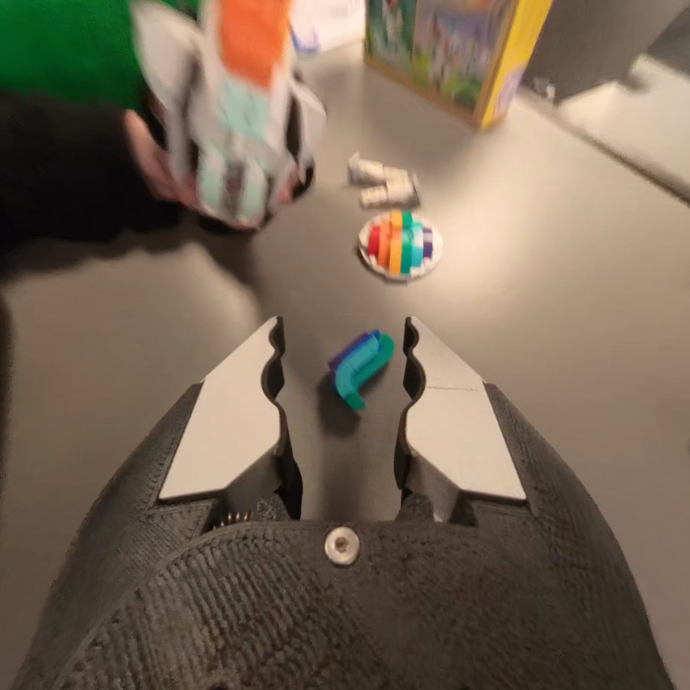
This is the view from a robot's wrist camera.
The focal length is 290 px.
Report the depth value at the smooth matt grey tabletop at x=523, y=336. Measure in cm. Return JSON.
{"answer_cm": 19.0}

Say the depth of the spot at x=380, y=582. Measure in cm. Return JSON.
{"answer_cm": 4.6}

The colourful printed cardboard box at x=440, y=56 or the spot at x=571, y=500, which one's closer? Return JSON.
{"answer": "spot at x=571, y=500"}

